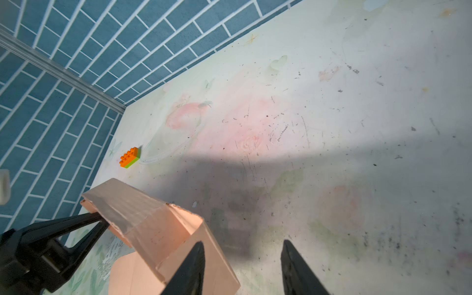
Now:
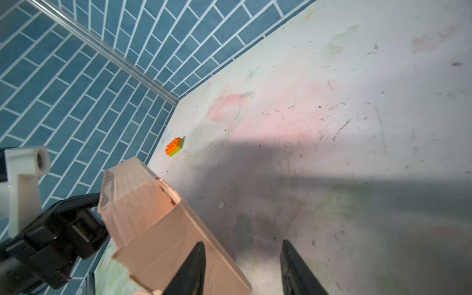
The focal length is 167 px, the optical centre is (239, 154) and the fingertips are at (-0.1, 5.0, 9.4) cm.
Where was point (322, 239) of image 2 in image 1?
[277, 210]
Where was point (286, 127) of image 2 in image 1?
[244, 132]
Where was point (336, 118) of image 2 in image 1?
[279, 125]
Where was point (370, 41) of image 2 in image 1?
[296, 69]
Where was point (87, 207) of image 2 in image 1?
[59, 234]
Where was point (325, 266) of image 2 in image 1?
[281, 227]
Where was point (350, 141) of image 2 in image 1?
[288, 140]
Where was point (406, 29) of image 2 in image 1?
[315, 63]
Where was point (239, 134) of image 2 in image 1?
[203, 140]
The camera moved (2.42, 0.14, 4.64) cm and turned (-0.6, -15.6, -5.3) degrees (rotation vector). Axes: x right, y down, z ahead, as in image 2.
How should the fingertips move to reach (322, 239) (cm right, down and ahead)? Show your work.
In image 1: (277, 210)
Lens distortion: small
Corrected for the turn = (277, 210) rotated by (0.6, 15.6, 5.3) degrees = (323, 220)
Shift in y = 220 − 239 = -19 px
Pixels from centre = 220 − 154 = 66 px
Depth = (focal length × move down − pixels from centre × move ahead) ÷ shift = (167 × 0.14 − 66 × 4.64) ÷ (-19) = (23.38 − 306.24) ÷ (-19) = -282.86 ÷ (-19) = 14.9 cm
Right of the camera ≈ 7.3 cm
Down from the camera ≈ 7.1 cm
Offset = (right, down, depth) − fingertips = (7.3, 7.1, 14.9) − (-0.1, 5.0, 9.4) = (7.4, 2.1, 5.5) cm
Would closing now pinch that exact spot? no
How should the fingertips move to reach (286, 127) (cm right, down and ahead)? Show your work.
In image 1: (244, 132)
Lens distortion: small
Corrected for the turn = (244, 132) rotated by (0.6, 15.6, 5.3) degrees = (293, 132)
Shift in x = 293 − 286 = 7 px, too small to triangulate
Depth ≈ 23.8 cm
Right of the camera ≈ 6.7 cm
Down from the camera ≈ -3.5 cm
Offset = (right, down, depth) − fingertips = (6.7, -3.5, 23.8) − (-0.1, 5.0, 9.4) = (6.8, -8.5, 14.4) cm
Would closing now pinch that exact spot? no
